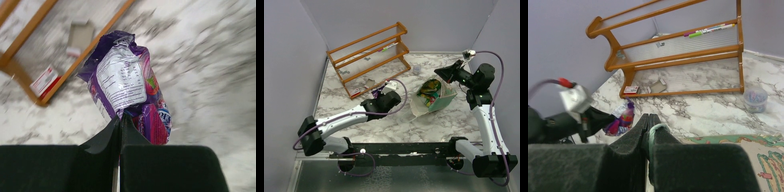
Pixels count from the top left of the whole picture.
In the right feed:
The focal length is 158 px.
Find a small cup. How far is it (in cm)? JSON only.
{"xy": [755, 99], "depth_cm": 43.0}
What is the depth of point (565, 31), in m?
0.692
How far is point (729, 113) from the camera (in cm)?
48.8
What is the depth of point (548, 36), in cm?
66.2
